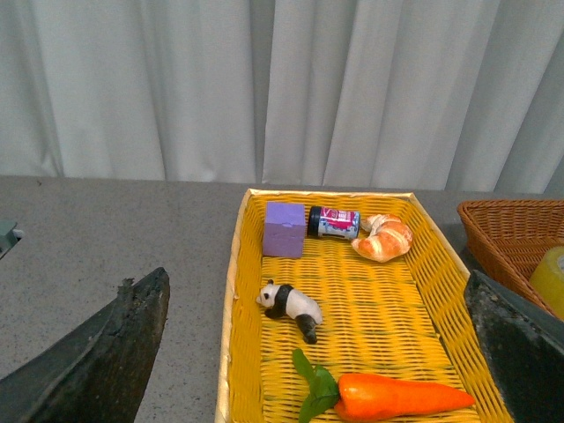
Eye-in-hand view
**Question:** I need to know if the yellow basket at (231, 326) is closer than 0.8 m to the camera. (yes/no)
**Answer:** yes

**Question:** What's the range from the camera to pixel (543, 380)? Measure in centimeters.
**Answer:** It's about 7.3 cm away.

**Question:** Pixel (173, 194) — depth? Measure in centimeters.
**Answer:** 67.3 cm, roughly.

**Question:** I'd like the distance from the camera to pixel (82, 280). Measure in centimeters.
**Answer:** About 47.3 cm from the camera.

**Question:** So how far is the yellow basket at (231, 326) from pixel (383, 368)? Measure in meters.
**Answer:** About 0.175 m, straight-line.

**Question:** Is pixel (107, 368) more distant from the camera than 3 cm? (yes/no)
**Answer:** yes

